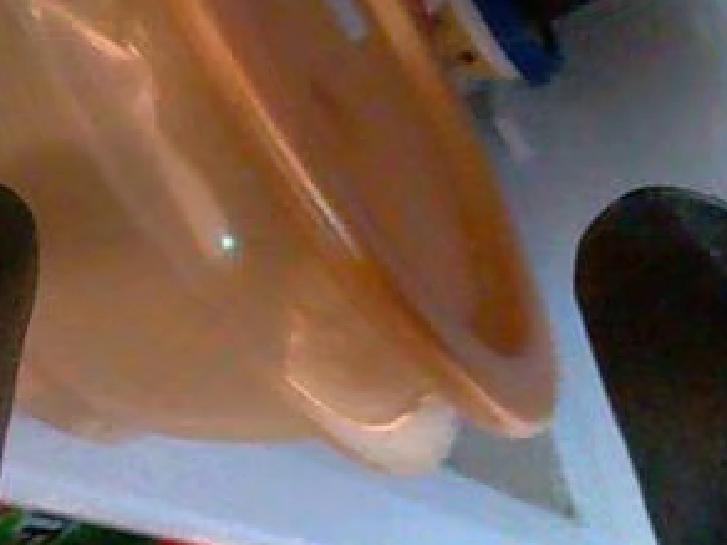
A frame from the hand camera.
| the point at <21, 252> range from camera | 3.6 in. |
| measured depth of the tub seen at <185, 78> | 3.8 in. |
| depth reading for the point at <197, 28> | 3.8 in. |
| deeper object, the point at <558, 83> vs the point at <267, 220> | The point at <558, 83>. |
